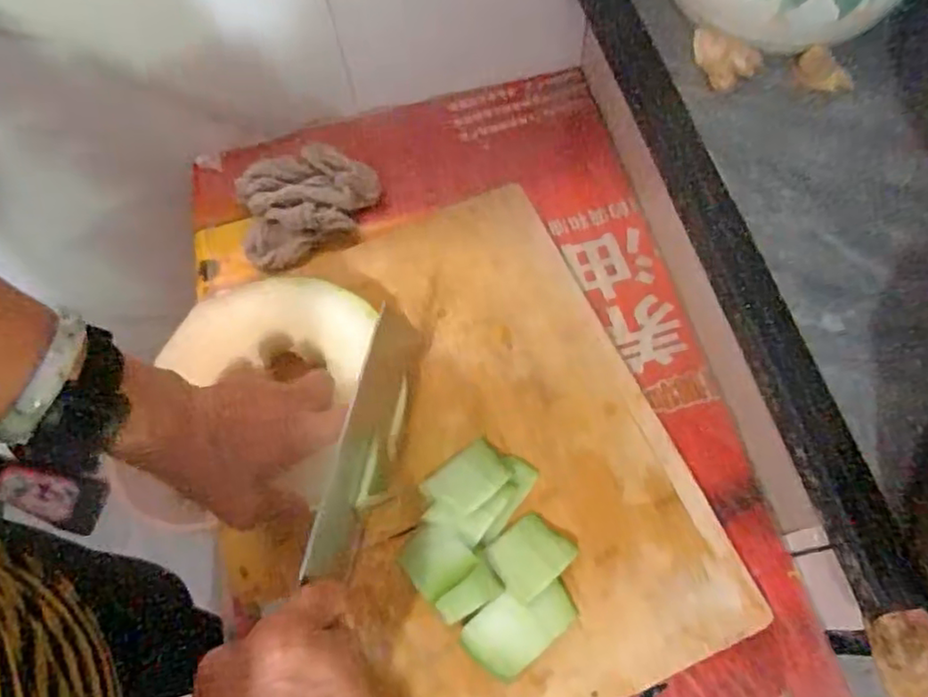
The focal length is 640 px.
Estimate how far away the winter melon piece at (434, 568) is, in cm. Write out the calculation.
Endpoints: (413, 532), (458, 583)
True span ≈ 4.8 cm
Span in the image = √((458 − 413)² + (583 − 532)²) = 68 px
Distance from the camera = focal length × true span / span in the image = 640 × 4.8 / 68 = 45.2 cm
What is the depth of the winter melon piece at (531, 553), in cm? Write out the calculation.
Endpoints: (507, 592), (568, 538)
True span ≈ 5.7 cm
Span in the image = √((568 − 507)² + (592 − 538)²) = 81 px
Distance from the camera = focal length × true span / span in the image = 640 × 5.7 / 81 = 45.0 cm
